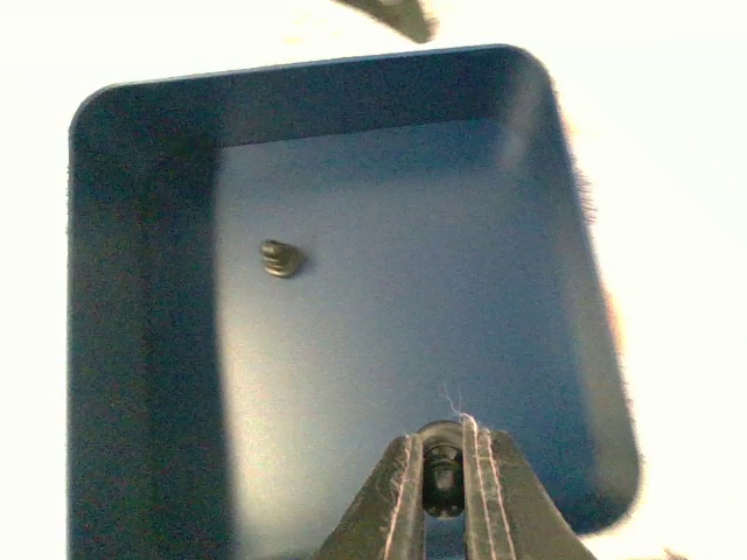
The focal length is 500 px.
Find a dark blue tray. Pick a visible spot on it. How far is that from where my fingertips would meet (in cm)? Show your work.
Where the fingertips would meet: at (452, 462), depth: about 9.5 cm
Dark blue tray: at (144, 292), depth: about 21.7 cm
Forward = object depth - fingertip depth = 21.7 - 9.5 = 12.2 cm
Right of the fingertips: about -13.2 cm
Down from the fingertips: about -3.1 cm
Straight-line distance = sqrt(forward^2 + right^2 + down^2) = sqrt(12.2^2 + (-13.2)^2 + (-3.1)^2) = 18.2 cm
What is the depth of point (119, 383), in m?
0.190
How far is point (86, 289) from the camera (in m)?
0.176
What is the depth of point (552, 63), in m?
0.260
